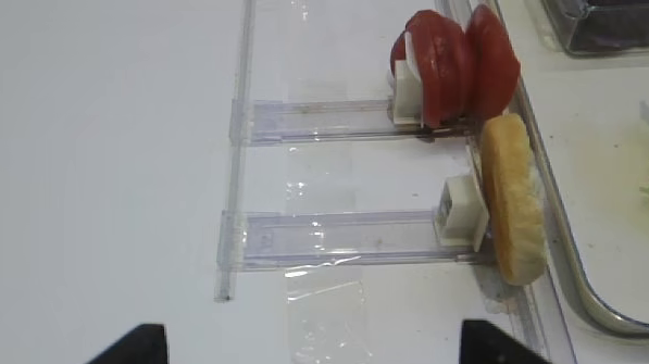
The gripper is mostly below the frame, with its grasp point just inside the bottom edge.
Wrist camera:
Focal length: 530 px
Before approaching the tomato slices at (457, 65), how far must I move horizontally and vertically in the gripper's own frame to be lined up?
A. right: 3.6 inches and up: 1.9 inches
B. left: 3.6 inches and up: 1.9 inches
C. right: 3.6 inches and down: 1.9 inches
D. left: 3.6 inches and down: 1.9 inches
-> A
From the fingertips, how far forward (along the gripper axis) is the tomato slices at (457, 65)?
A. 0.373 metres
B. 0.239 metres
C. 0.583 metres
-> B
